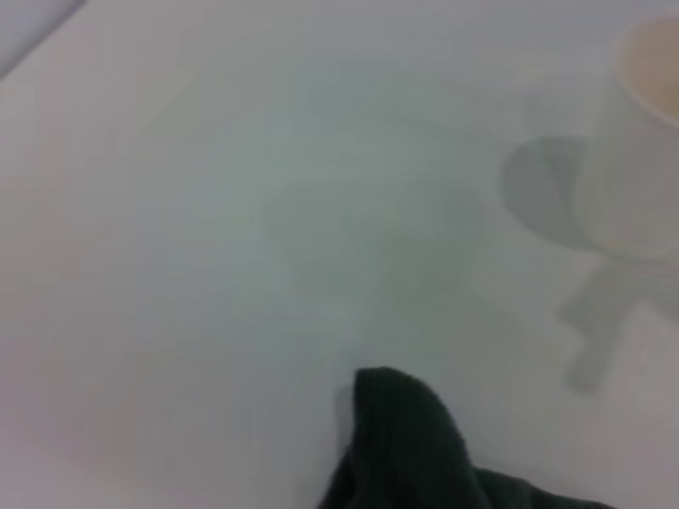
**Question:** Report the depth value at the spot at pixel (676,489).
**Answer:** Somewhere near 8.9 inches.

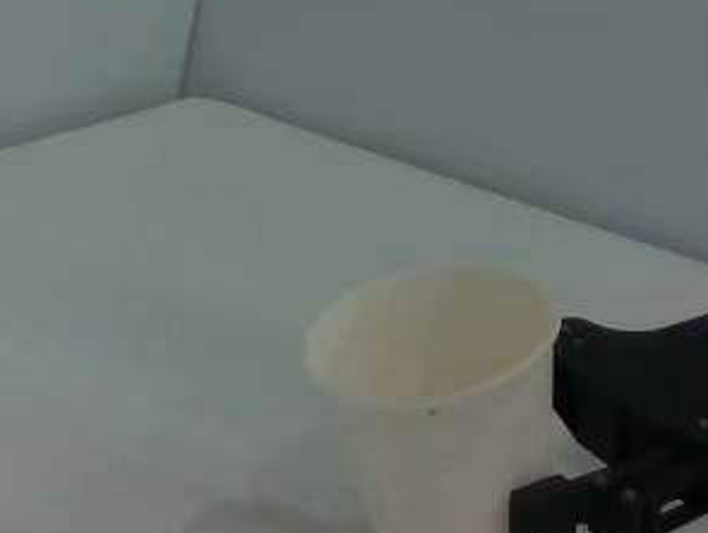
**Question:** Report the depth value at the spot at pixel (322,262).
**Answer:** Somewhere near 29.6 inches.

